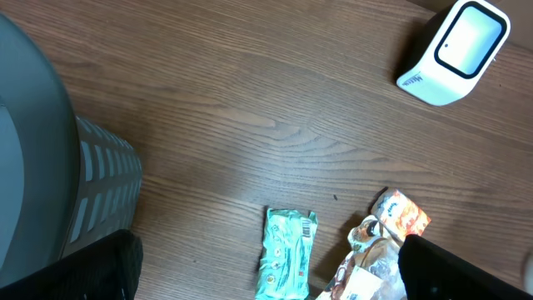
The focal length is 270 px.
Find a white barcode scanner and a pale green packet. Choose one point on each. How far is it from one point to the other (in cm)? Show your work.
White barcode scanner: pixel (465, 33), depth ≈ 35.8 cm
Pale green packet: pixel (289, 227), depth ≈ 36.8 cm
Gap across the image ≈ 35.2 cm
Depth gap = 36.8 - 35.8 = 1.0 cm
Distance = √(gap across the image² + depth gap²) = √(35.2² + 1.0²) = 35.2 cm
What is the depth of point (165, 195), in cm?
36.9
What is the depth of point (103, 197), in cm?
18.6
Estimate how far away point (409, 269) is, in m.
0.090
